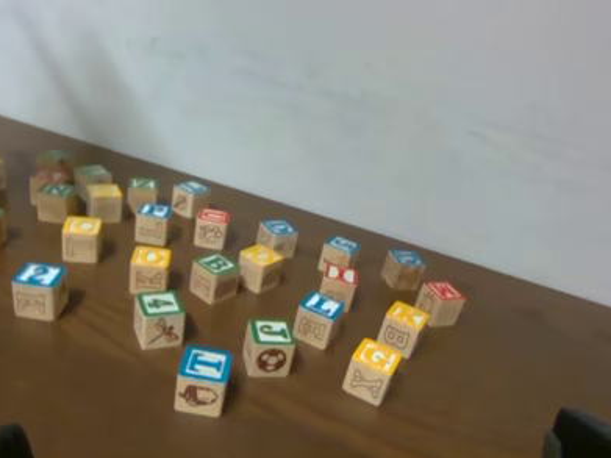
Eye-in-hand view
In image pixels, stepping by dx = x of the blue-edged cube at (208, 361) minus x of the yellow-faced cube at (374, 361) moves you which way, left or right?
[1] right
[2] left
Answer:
[2]
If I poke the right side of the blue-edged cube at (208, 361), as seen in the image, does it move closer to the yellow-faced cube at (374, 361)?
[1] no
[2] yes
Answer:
[1]
